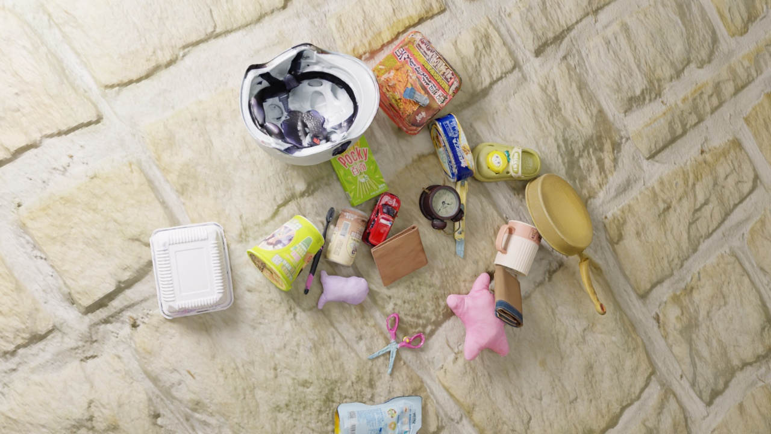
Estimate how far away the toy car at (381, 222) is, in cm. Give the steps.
Opposite edges: (393, 194), (369, 246)
Physical size ≈ 12.0 cm
Size in pixels = √((393 - 369)² + (246 - 194)²) = 57 px
Focal length ≈ 550 px
Depth = focal length × physical size / size in pixels = 550 × 12.0 / 57 = 115.8 cm
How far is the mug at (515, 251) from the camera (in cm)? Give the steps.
Opposite edges: (525, 223), (508, 269)
Physical size ≈ 11.2 cm
Size in pixels = √((525 - 508)² + (269 - 223)²) = 49 px
Depth = focal length × physical size / size in pixels = 550 × 11.2 / 49 = 125.7 cm
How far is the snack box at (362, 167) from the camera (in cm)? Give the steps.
Opposite edges: (349, 147), (373, 197)
Physical size ≈ 11.8 cm
Size in pixels = √((373 - 349)² + (197 - 147)²) = 55 px
Depth = focal length × physical size / size in pixels = 550 × 11.8 / 55 = 118.0 cm
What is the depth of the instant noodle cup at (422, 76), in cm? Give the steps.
Opposite edges: (441, 55), (384, 112)
Physical size ≈ 17.4 cm
Size in pixels = √((441 - 384)² + (112 - 55)²) = 81 px
Depth = focal length × physical size / size in pixels = 550 × 17.4 / 81 = 118.1 cm
